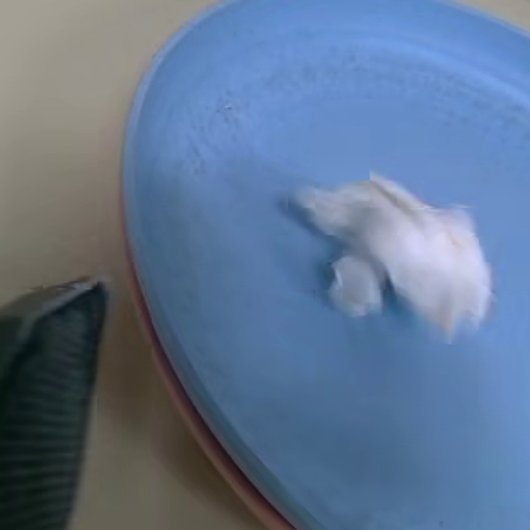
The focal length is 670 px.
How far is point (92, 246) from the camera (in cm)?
16.3
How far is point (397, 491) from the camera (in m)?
0.14
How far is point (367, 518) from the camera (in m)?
0.13
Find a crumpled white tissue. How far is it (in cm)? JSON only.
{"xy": [403, 246], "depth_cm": 16.5}
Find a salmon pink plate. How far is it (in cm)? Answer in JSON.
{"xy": [251, 501], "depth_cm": 11.0}
